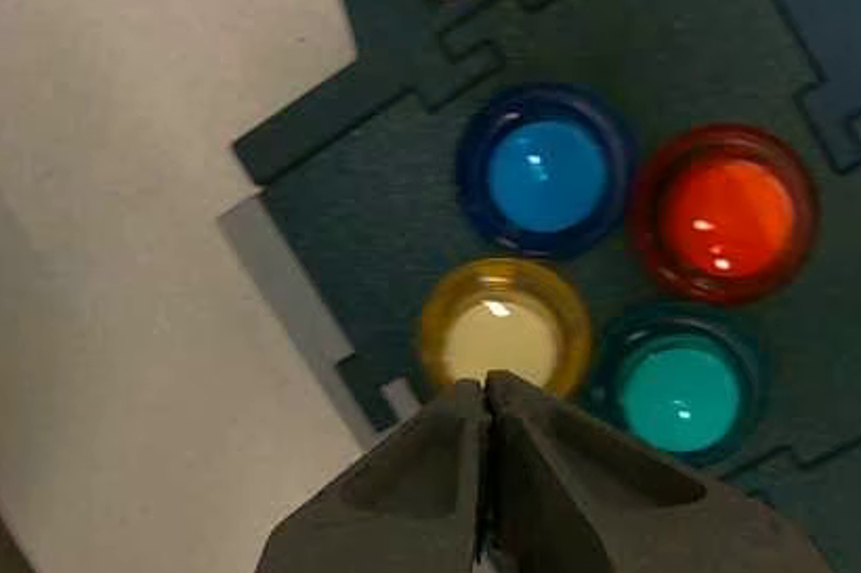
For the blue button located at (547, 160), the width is 2.1 cm.
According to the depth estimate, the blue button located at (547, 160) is 15.9 cm from the camera.
